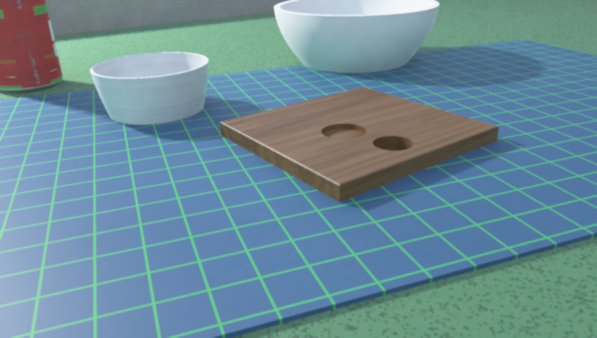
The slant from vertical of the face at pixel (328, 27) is 13 degrees.
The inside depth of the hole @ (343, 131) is 3 millimetres.
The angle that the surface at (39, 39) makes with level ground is 90 degrees.
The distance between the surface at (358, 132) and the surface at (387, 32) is 151 millimetres.
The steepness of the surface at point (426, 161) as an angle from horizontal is 90 degrees.
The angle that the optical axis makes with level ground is 24 degrees.
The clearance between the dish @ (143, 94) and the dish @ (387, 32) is 95 millimetres.
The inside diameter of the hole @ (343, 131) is 26 millimetres.
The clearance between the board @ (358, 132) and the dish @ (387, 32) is 61 millimetres.
